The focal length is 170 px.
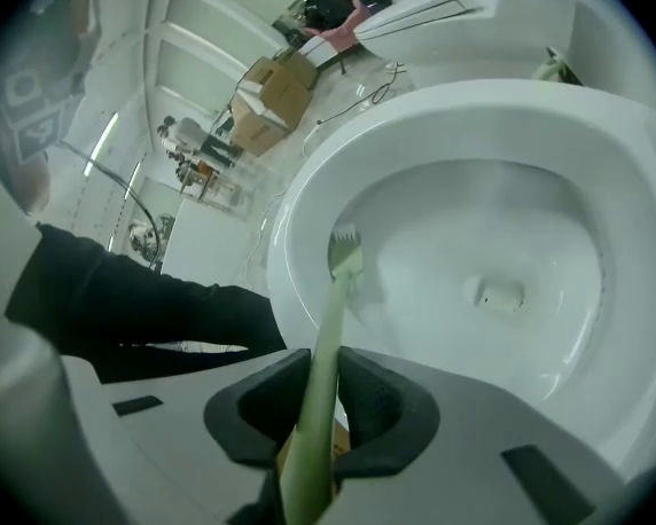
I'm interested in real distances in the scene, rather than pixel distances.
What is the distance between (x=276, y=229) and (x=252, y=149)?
80.20 inches

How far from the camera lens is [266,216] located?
1205mm

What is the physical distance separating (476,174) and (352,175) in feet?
0.552

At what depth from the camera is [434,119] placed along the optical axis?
128 mm

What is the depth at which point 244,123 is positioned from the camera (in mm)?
1246

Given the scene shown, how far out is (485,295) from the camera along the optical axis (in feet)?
0.877

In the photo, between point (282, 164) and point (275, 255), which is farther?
point (282, 164)

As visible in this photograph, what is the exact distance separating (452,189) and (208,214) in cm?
152.8

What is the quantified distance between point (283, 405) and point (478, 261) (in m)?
0.338

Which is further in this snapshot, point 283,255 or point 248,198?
point 248,198

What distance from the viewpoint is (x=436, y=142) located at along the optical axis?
151 millimetres

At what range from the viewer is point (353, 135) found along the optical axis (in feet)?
0.584

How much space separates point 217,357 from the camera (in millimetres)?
281

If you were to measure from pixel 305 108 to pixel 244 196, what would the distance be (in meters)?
1.081

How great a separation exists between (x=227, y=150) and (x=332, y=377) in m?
3.205

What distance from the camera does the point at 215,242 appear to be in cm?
126.7

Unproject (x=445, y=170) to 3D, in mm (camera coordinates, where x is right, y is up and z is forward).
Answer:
(159, 125, 191)

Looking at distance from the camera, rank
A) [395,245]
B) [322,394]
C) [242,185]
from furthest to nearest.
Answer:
[242,185] → [395,245] → [322,394]

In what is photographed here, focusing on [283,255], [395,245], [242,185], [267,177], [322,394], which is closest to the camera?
[322,394]

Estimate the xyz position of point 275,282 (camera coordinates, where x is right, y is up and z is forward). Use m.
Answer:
(-0.062, -0.024, 0.200)

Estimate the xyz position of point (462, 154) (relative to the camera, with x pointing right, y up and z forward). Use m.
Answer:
(0.154, 0.124, 0.148)

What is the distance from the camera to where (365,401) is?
7.1 cm

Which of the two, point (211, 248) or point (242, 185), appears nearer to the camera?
point (211, 248)
